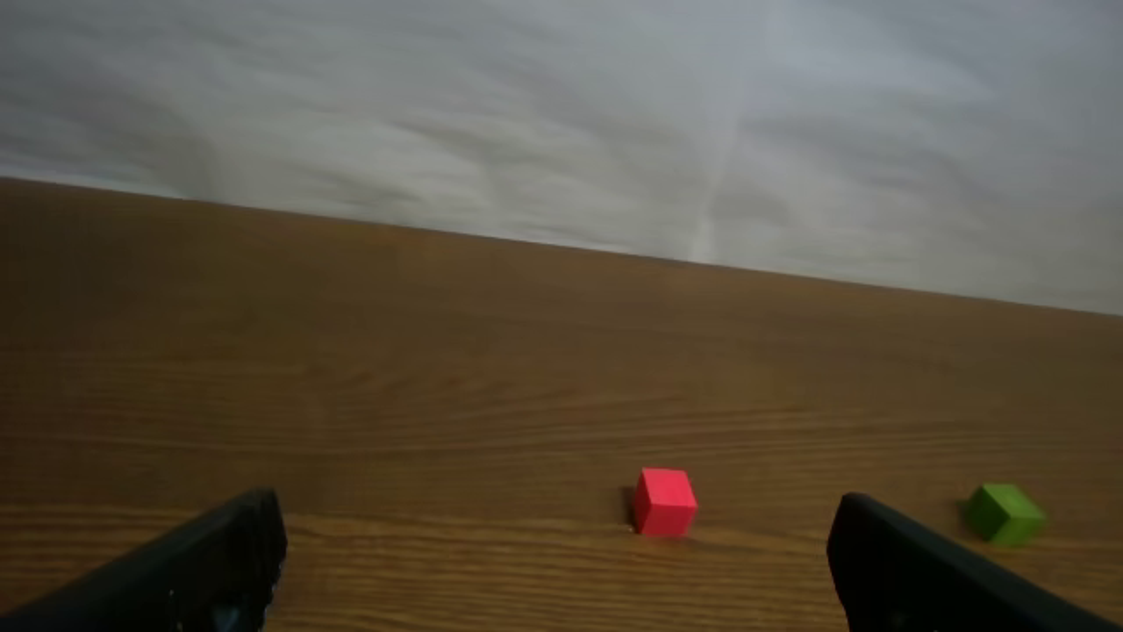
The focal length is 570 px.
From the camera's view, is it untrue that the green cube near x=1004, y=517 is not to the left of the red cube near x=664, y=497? no
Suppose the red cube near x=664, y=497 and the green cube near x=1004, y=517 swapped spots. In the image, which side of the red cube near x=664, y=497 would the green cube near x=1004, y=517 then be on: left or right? left
